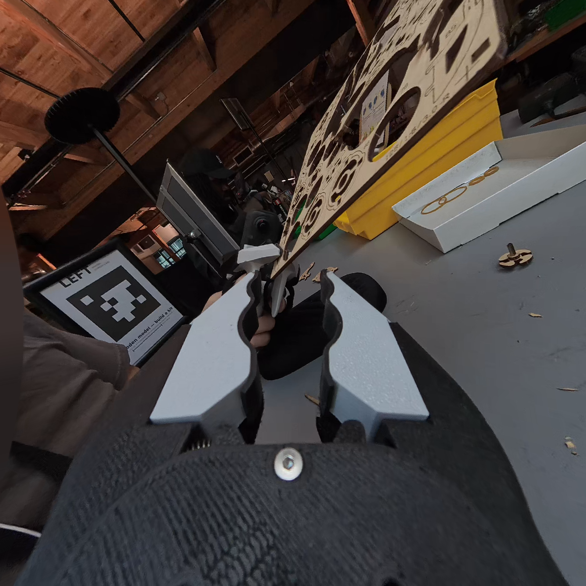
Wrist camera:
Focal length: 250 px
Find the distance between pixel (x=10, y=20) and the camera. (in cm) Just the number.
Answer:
215.1
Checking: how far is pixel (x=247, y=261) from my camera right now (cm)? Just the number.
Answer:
22.2
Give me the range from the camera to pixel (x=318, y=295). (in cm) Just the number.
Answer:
35.9
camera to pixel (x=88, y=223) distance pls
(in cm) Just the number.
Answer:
481.6
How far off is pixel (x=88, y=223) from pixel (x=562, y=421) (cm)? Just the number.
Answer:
641.4
